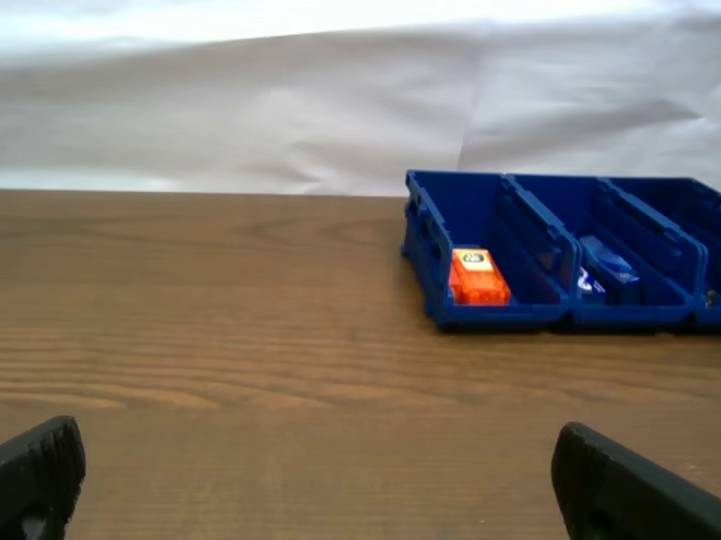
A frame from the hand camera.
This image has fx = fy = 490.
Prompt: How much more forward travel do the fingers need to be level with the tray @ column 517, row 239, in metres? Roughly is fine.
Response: 0.35

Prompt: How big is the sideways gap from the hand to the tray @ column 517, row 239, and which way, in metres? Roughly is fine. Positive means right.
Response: 0.17

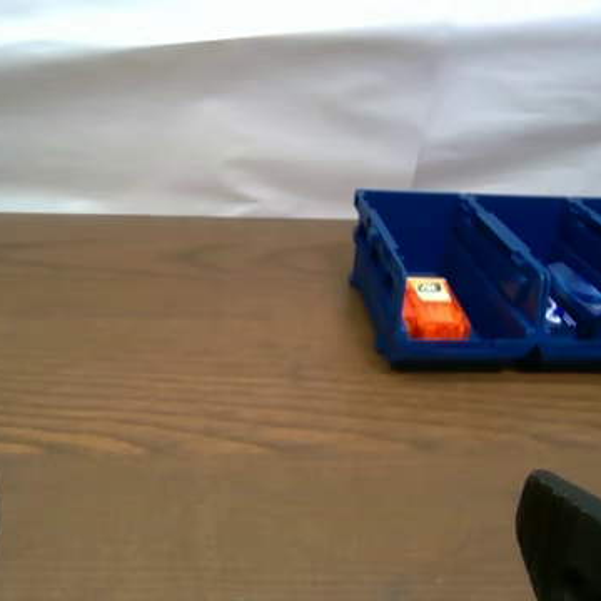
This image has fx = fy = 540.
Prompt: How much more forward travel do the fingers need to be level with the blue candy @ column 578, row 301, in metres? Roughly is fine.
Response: 0.31

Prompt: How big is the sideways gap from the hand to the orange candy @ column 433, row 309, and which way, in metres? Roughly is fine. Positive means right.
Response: 0.12

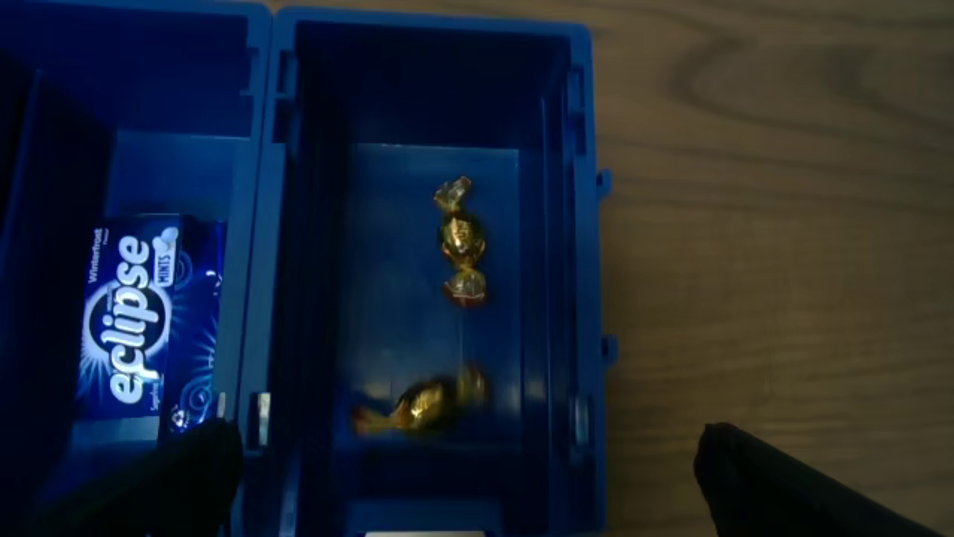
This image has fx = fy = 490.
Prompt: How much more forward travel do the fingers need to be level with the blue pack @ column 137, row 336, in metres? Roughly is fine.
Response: 0.07

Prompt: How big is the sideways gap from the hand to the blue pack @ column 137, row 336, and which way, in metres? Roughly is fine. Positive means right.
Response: -0.13

